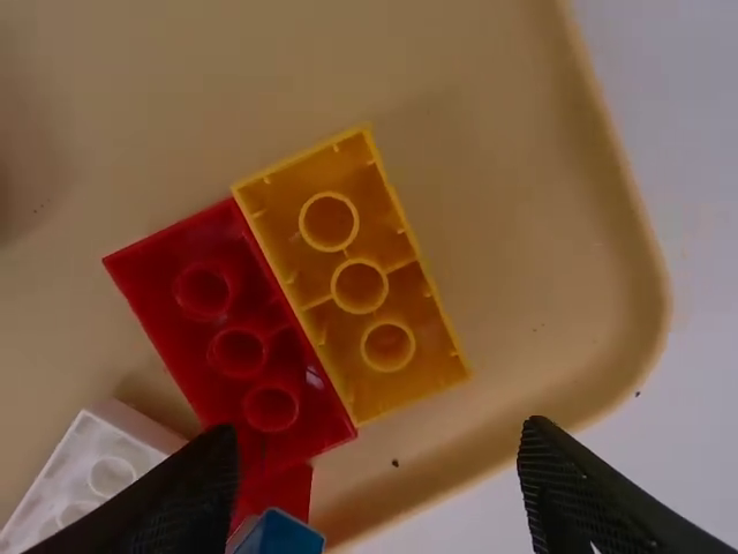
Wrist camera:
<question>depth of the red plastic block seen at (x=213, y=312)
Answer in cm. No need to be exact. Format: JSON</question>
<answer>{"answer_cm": 10}</answer>
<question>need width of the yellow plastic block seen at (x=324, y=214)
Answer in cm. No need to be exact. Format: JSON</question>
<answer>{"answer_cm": 3}</answer>
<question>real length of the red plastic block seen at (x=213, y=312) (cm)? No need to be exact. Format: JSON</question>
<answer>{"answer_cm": 7}</answer>
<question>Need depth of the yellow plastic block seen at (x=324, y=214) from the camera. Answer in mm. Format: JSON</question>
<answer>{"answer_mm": 103}</answer>
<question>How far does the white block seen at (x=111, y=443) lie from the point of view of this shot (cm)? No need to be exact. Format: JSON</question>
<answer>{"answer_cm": 12}</answer>
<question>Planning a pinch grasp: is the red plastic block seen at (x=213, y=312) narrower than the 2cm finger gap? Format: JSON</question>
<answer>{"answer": false}</answer>
